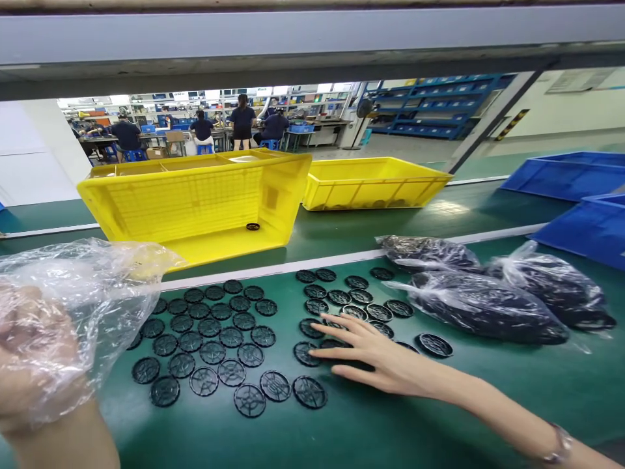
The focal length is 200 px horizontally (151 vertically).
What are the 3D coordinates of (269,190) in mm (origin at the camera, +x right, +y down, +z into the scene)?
(-111, -169, 615)

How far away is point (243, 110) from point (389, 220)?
12.182 feet

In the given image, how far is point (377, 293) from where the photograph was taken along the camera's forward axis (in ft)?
1.95

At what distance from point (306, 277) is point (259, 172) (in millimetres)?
401

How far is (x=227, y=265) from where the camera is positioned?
0.56 meters

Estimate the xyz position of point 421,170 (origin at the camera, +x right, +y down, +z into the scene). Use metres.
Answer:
(0.407, -0.355, 1.170)

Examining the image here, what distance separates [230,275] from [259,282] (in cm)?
7.4

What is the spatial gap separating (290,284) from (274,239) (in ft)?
0.67

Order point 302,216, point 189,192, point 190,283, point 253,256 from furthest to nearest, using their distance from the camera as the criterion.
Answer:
1. point 302,216
2. point 253,256
3. point 189,192
4. point 190,283

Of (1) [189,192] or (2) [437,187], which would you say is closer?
(1) [189,192]

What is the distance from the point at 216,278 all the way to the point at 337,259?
1.160 ft

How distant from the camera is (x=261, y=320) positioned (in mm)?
424

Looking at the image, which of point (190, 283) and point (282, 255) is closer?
point (190, 283)

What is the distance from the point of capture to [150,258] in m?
0.27

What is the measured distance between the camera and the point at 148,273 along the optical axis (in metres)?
0.19

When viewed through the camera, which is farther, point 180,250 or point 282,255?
point 282,255

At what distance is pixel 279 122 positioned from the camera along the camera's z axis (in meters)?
3.95

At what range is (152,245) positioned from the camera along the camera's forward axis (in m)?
0.29

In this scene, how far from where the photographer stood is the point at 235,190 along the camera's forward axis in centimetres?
58.6

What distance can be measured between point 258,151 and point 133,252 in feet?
1.49

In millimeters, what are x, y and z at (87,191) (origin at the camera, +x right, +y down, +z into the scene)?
(-351, -99, 222)

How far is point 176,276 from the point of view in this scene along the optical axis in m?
0.45

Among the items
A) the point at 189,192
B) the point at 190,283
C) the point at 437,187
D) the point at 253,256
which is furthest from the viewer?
the point at 437,187
